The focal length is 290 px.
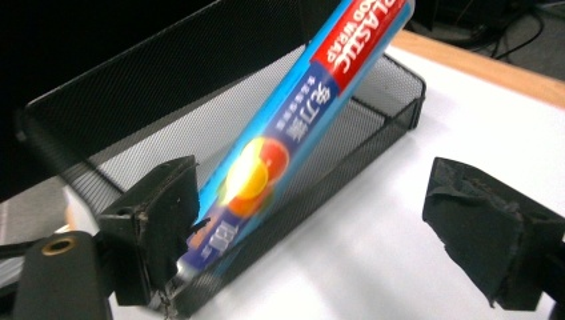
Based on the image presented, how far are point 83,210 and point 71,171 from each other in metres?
0.15

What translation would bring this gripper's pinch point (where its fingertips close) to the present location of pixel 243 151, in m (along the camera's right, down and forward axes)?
(-0.039, -0.013, 0.115)

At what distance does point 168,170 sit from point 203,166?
0.951ft

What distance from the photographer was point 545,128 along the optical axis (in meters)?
0.30

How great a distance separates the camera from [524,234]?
6.1 cm

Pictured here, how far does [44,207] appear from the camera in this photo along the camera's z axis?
125.7 centimetres

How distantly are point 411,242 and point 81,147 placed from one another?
1.062 ft

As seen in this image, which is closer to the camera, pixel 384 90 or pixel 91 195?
pixel 91 195

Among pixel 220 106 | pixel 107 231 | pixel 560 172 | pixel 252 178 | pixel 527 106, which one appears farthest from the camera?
pixel 220 106

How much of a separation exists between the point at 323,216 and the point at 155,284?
231 millimetres

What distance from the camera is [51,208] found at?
4.090 feet

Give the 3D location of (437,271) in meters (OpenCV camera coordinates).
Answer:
(0.128, 0.092, 0.237)

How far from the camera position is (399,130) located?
300 millimetres

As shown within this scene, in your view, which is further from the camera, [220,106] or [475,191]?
[220,106]

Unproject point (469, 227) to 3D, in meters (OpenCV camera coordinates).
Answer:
(0.049, 0.018, 0.076)

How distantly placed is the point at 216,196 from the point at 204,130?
203 millimetres

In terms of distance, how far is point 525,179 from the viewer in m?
0.27

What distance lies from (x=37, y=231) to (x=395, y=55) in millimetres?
1462

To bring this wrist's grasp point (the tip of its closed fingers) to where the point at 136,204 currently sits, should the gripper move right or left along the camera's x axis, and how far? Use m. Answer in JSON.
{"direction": "left", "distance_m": 0.042}

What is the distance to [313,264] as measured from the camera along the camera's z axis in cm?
26.1

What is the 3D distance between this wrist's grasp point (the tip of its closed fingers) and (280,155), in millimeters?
114

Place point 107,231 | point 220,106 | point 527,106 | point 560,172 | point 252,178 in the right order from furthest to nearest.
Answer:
point 220,106, point 527,106, point 560,172, point 252,178, point 107,231

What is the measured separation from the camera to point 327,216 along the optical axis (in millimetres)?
287

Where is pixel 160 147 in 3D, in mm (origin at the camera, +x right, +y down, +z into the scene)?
(-168, -17, 400)

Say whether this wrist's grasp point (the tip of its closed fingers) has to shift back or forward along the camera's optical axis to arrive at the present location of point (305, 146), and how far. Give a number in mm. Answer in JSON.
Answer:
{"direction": "forward", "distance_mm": 122}

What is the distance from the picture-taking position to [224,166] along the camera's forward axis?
0.23 metres

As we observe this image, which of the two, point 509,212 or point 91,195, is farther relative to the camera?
point 91,195
